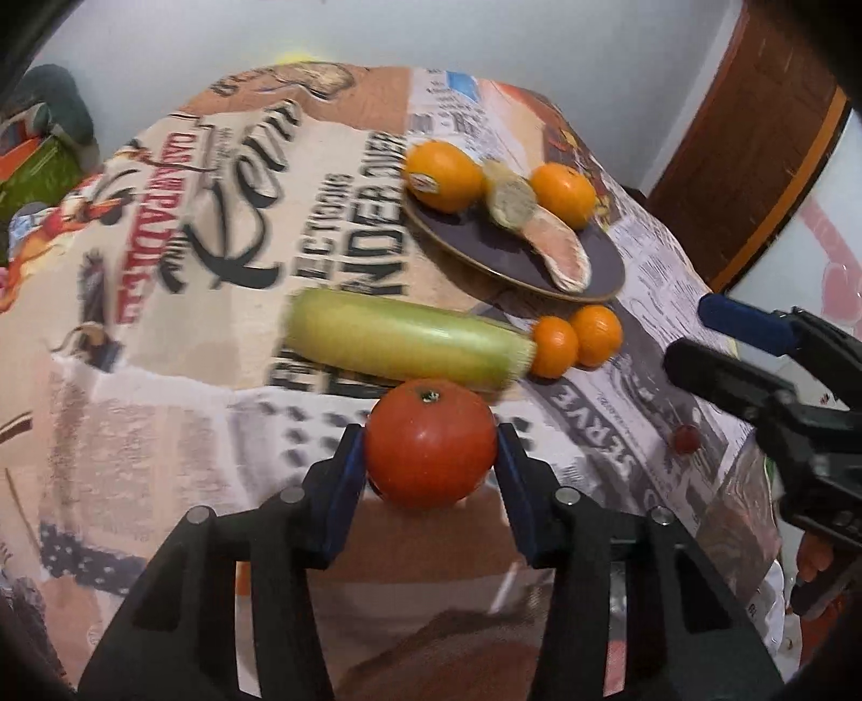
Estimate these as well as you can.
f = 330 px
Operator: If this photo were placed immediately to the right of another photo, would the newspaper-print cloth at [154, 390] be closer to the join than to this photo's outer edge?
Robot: Yes
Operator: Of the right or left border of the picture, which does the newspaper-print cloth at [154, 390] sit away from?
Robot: Right
